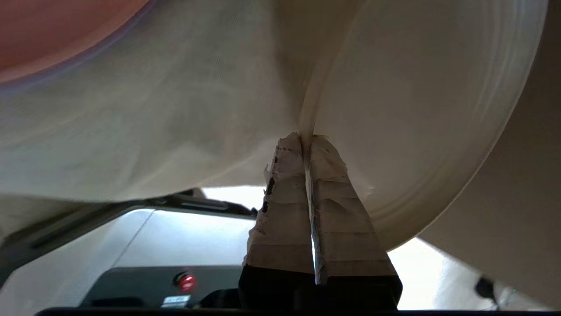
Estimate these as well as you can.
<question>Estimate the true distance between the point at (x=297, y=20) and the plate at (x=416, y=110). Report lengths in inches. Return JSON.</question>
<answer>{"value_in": 4.2}</answer>
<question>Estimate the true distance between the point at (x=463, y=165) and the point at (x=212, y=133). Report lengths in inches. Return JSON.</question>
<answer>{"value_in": 7.6}</answer>
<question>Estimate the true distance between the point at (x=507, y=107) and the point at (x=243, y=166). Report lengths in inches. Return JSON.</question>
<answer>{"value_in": 7.8}</answer>
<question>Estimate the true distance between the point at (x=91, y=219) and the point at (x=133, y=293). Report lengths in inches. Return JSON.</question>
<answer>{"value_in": 5.4}</answer>
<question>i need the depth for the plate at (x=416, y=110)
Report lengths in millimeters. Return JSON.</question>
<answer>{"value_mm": 199}</answer>
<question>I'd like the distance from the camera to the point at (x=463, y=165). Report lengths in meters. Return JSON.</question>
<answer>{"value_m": 0.222}</answer>
